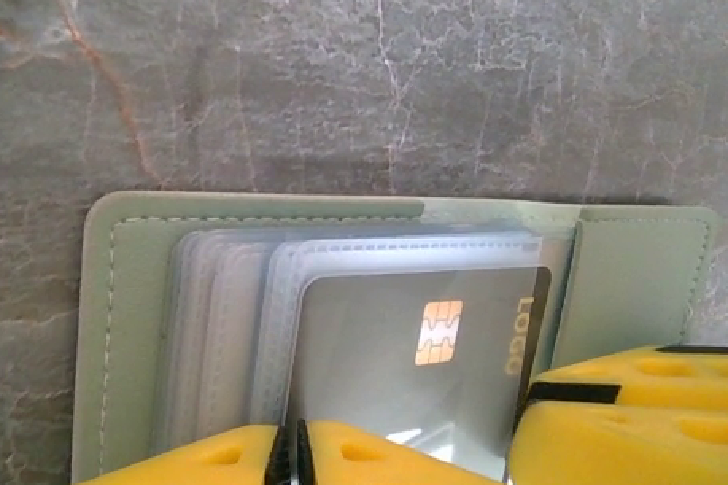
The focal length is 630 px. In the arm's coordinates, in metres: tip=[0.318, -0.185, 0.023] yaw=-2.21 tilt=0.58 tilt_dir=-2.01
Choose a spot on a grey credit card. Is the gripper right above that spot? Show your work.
Grey credit card: at (399, 345)
Where the gripper would land: (242, 401)
Offset right in the image ≈ 0.024 m
Offset up in the image ≈ 0.008 m
Image right, in the arm's axes = (cos(yaw), sin(yaw)) = (cos(-2.21), sin(-2.21)) = (-0.597, -0.803)
Image up, in the arm's axes = (-sin(yaw), cos(yaw)) = (0.803, -0.597)
Move = offset right × image right + offset up × image up = 0.024 × (-0.597, -0.803) + 0.008 × (0.803, -0.597) = (-0.008, -0.024) m
Goal = tip + move = (0.318, -0.185) + (-0.008, -0.024) = (0.310, -0.209) m
Length of the move = √((-0.008)² + (-0.024)²) = 0.025 m
Lined up (within 0.02 m)? 0.025 ≥ 0.02, so no
